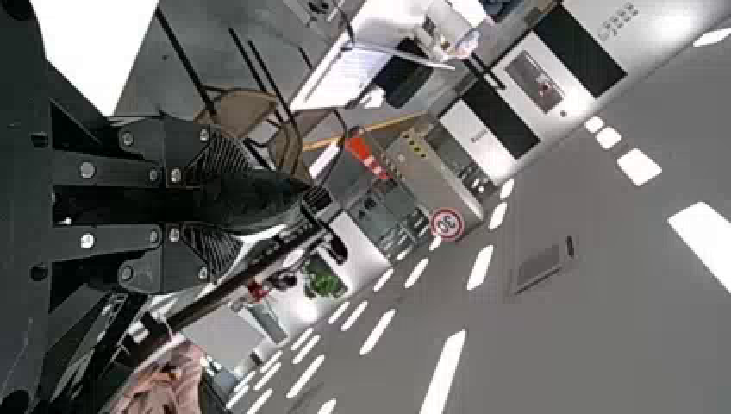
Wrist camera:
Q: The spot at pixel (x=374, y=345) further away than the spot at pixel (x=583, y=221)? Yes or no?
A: yes
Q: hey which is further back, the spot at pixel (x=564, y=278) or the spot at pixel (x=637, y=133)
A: The more distant is the spot at pixel (x=637, y=133).
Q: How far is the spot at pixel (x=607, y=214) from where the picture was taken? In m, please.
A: It's about 3.84 meters away.
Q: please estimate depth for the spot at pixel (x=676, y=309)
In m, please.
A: Roughly 2.19 meters from the viewpoint.
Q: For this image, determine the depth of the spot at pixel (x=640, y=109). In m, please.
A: Roughly 6.00 meters.
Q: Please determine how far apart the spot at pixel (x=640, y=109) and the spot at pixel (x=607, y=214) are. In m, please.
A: That's roughly 3.35 meters.
